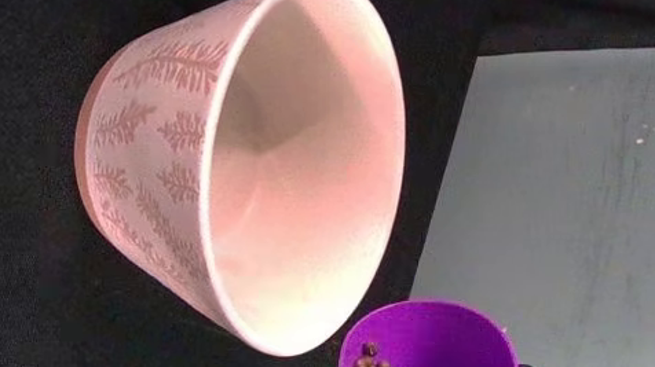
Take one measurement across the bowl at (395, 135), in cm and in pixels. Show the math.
Physical size ≈ 13.2 cm
Edges: (108, 240), (405, 121)
Size in the image = √((405 − 108)² + (240 − 121)²) = 320 px
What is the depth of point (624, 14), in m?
0.782
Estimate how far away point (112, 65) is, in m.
0.185
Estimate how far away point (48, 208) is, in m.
0.178
